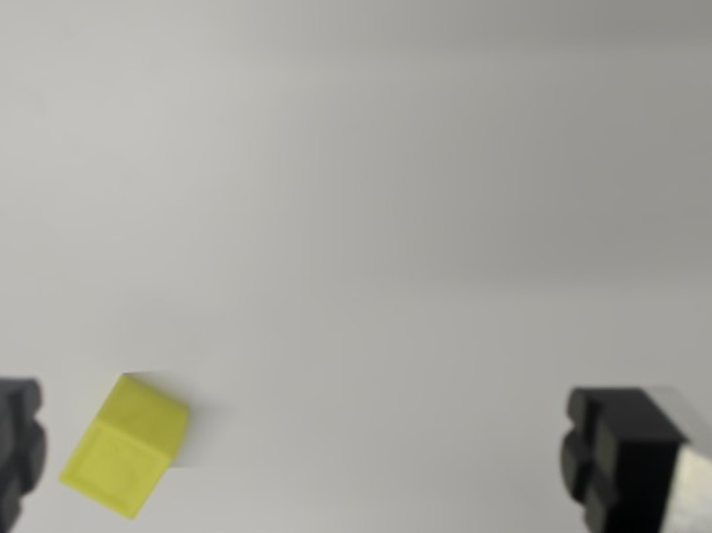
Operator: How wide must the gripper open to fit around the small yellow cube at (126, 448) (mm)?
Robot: Roughly 55 millimeters.
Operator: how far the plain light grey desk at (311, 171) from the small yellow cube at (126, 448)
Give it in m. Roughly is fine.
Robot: About 0.21 meters apart.
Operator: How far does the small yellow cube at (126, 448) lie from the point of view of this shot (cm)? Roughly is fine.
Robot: The small yellow cube at (126, 448) sits about 41 centimeters away.
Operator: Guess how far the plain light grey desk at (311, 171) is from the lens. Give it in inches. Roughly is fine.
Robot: I'd say 16 inches.
